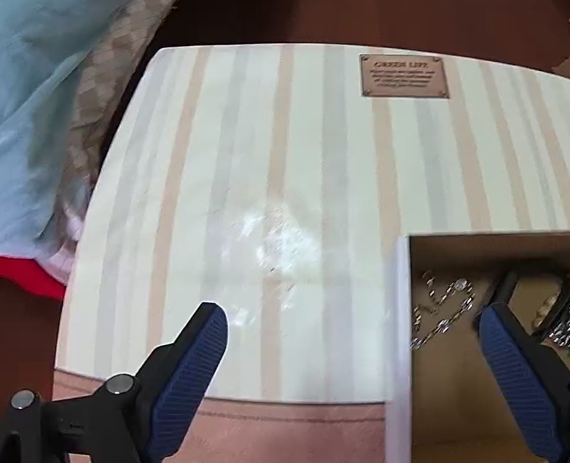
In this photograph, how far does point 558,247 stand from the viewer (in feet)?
0.581

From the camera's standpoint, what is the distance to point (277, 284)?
0.247 metres

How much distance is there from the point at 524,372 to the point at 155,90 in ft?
1.147

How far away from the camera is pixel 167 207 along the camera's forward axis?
10.94 inches

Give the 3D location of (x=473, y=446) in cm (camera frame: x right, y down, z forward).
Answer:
(10.6, 13.3, 17.8)

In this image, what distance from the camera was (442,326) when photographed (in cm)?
21.9

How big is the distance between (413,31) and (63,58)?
91.3cm

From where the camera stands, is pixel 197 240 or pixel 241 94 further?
pixel 241 94

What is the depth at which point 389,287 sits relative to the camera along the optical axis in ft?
0.772

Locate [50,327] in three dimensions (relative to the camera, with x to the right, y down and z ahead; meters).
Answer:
(-0.554, 0.228, 0.736)

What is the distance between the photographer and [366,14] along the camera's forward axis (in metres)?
0.928

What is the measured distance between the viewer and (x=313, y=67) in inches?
12.01

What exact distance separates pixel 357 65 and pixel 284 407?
27.4 centimetres

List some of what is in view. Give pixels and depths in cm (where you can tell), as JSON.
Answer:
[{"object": "black band", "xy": [532, 285]}, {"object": "thin silver chain", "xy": [441, 309]}, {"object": "open cardboard box", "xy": [401, 339], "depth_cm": 15.7}, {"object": "striped mat", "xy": [286, 168], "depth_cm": 27.4}]

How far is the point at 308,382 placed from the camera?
22.3 centimetres

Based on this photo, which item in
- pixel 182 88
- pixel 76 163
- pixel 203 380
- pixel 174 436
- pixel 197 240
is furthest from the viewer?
pixel 76 163

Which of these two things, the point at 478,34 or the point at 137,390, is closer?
the point at 137,390

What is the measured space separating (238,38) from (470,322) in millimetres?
975
